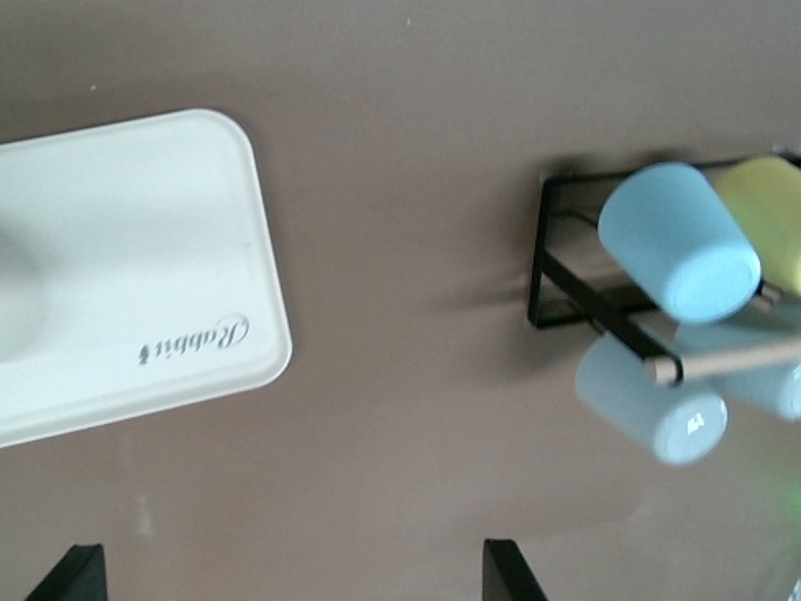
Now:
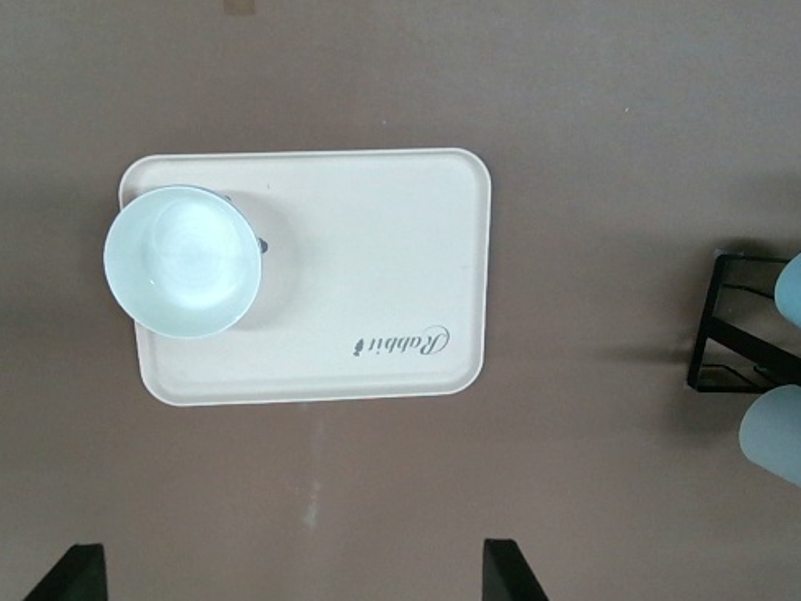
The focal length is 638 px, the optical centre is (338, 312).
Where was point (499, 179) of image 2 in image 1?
[265, 134]
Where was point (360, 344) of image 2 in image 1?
[144, 351]
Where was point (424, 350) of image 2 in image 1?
[222, 343]
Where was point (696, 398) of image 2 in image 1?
[538, 335]
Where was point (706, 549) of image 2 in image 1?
[568, 466]
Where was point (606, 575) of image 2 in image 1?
[472, 510]
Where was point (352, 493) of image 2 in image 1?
[183, 496]
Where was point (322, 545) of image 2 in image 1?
[167, 549]
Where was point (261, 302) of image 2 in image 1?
[7, 329]
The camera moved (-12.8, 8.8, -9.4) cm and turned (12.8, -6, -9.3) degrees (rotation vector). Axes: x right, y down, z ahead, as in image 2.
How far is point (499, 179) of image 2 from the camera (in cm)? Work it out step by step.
Match in image 1: (265, 134)
Lens distortion: small
With the camera's turn undone = (265, 134) rotated by (-12.8, 6, 9.3) degrees = (351, 277)
Parallax in x = 351 − 499 = -148 px
Pixels from centre = 351 − 338 = 13 px
Depth = (focal length × move right − pixels from centre × move ahead) ÷ parallax = (638 × (-12.8) − 13 × (-9.4)) ÷ (-148) = (-8166.4 − (-122.2)) ÷ (-148) = -8044.2 ÷ (-148) = 54.4 cm
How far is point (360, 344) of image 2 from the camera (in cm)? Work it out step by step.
Match in image 1: (144, 351)
Lens distortion: small
With the camera's turn undone = (144, 351) rotated by (-12.8, 6, 9.3) degrees = (194, 468)
Parallax in x = 194 − 360 = -166 px
Pixels from centre = 194 − 338 = -144 px
Depth = (focal length × move right − pixels from centre × move ahead) ÷ parallax = (638 × (-12.8) − (-144) × (-9.4)) ÷ (-166) = (-8166.4 − 1353.6) ÷ (-166) = -9520 ÷ (-166) = 57.3 cm
